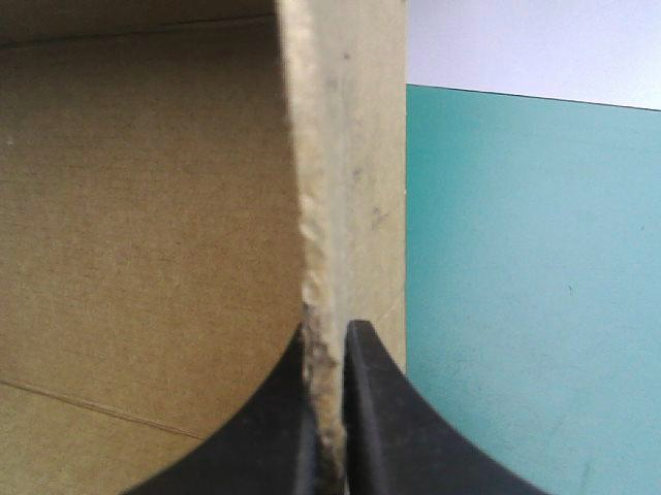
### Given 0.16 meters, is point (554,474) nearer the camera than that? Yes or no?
No

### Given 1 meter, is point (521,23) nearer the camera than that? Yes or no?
Yes

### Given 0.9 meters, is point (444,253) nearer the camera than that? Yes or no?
Yes

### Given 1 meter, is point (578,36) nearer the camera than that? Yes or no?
Yes

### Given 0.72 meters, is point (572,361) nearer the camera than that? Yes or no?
Yes

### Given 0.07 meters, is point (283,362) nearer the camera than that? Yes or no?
No

